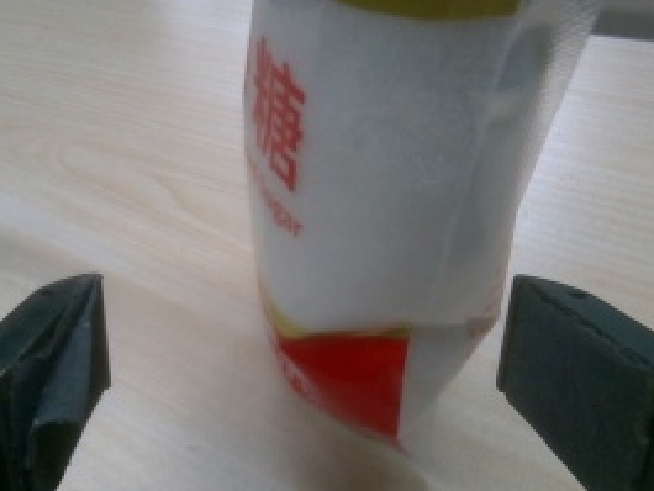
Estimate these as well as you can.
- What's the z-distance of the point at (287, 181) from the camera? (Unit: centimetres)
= 10.9
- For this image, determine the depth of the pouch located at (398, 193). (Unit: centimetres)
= 9.8
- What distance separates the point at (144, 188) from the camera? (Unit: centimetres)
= 27.7
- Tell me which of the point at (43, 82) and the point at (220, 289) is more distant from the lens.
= point at (43, 82)
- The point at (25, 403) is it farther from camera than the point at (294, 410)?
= nope
